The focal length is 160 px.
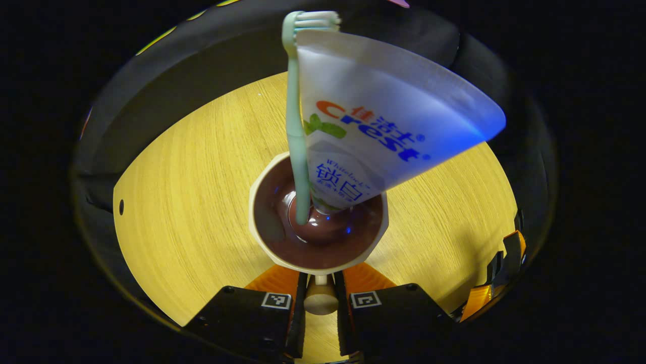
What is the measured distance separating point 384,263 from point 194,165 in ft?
1.403

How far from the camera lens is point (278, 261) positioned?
9.1 cm

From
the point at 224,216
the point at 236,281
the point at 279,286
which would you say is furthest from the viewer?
the point at 224,216

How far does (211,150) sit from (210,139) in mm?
26

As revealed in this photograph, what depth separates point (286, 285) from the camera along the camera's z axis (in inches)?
3.08

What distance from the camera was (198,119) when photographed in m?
0.239

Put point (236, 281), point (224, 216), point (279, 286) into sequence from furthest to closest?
point (224, 216)
point (236, 281)
point (279, 286)

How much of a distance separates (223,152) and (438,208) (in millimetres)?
450

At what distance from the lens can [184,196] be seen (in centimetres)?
26.0

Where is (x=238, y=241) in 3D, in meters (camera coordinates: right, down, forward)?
(-0.156, 0.121, 0.261)

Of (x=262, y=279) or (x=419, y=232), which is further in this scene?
(x=419, y=232)

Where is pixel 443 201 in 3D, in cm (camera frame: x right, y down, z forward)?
(25.4, 3.8, 26.4)

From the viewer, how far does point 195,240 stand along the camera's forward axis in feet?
0.830

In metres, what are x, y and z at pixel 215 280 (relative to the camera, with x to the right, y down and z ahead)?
(-0.194, 0.199, 0.198)

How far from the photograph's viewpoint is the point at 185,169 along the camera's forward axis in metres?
0.254

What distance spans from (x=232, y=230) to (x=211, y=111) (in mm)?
278

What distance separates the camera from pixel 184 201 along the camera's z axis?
261mm

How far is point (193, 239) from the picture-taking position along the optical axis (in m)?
0.253

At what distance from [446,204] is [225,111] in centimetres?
50.3

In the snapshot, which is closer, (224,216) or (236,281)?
(236,281)

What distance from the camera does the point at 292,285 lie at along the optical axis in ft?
0.257

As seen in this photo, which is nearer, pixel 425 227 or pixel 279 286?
pixel 279 286

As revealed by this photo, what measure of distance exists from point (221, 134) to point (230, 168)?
0.081m
